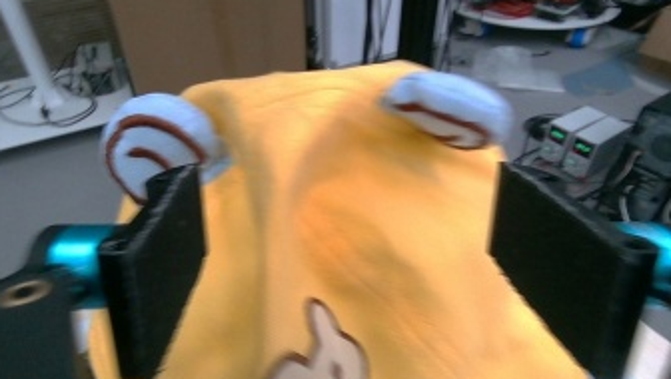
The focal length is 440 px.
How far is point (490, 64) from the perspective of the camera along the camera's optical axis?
235.7 centimetres

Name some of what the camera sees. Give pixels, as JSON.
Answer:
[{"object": "hat", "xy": [360, 210]}]

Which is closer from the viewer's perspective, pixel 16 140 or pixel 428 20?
pixel 428 20

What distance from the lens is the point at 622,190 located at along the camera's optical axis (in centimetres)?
143.7

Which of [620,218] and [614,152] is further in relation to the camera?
[614,152]

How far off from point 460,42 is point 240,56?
1.43 meters

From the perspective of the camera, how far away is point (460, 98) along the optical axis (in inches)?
5.22

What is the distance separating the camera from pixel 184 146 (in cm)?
14.0

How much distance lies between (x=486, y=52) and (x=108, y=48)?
203.1cm

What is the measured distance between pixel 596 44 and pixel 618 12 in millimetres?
264

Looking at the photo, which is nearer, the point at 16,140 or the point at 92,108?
the point at 16,140

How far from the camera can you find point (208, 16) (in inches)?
64.95

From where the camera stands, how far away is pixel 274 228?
129mm

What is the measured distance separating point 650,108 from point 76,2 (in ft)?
7.53

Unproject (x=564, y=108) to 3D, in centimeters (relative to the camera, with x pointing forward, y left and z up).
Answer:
(201.5, -102.6, 36.7)

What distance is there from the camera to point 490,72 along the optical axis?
7.510ft

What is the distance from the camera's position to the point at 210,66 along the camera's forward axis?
1.78 meters

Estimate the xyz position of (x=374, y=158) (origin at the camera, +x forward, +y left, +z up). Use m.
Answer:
(0.153, -0.013, 0.011)
